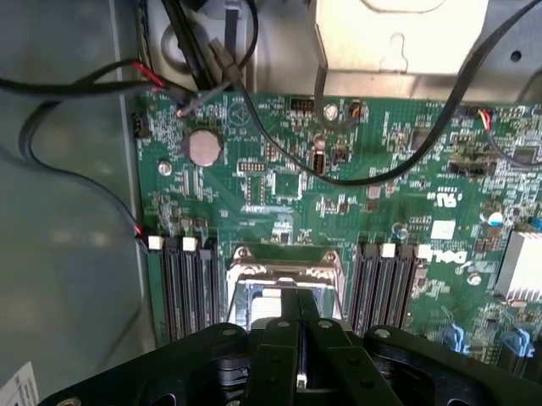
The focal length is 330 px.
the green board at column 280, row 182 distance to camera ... 20 centimetres
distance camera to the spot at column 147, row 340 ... 23 centimetres
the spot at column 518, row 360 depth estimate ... 22 centimetres
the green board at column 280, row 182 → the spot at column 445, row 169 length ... 10 centimetres
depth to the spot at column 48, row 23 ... 13 centimetres
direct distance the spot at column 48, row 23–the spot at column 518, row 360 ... 32 centimetres
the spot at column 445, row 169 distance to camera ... 19 centimetres
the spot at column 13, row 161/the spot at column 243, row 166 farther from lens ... the spot at column 243, row 166
